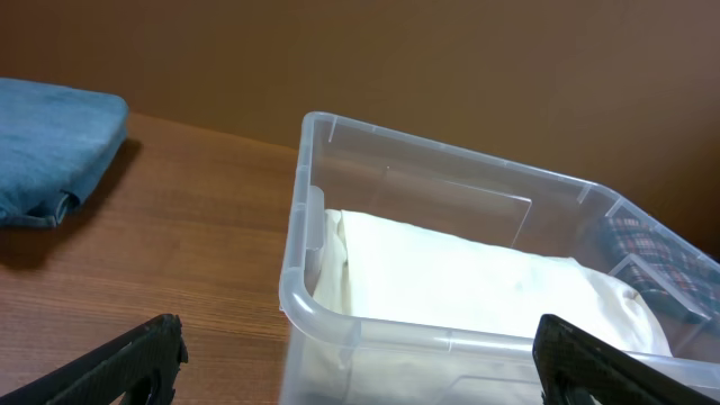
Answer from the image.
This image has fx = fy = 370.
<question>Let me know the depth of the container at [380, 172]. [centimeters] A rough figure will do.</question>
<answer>40 cm</answer>
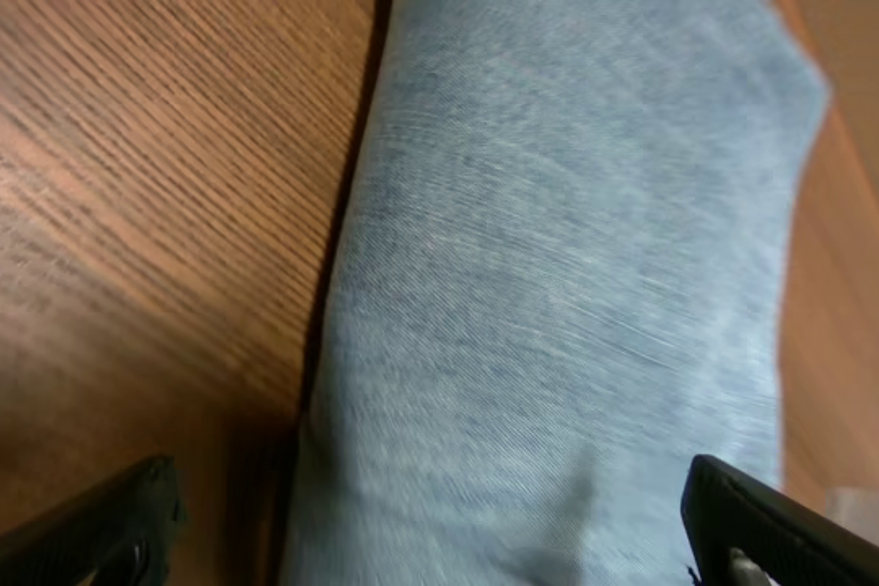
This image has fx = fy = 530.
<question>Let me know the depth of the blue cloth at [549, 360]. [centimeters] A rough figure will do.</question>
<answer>12 cm</answer>
